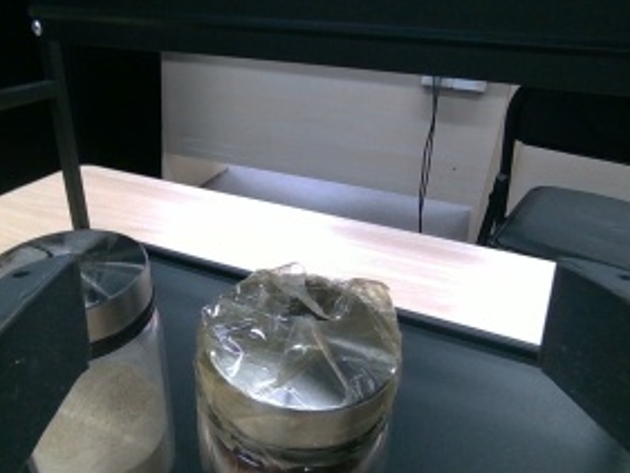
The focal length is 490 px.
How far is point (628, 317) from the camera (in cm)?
7.6
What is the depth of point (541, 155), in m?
1.45
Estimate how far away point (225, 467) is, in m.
0.16
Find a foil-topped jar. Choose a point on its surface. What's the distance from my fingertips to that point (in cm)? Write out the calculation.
Where the fingertips would meet: at (305, 272), depth ≈ 11.2 cm
Foil-topped jar: at (297, 337), depth ≈ 15.4 cm
Forward = object depth - fingertip depth = 15.4 - 11.2 = 4.2 cm
Right of the fingertips ≈ 0.1 cm
Down from the fingertips ≈ 2.3 cm
Total distance = √(forward² + right² + down²) = √(4.2² + 0.1² + 2.3²) = 4.8 cm
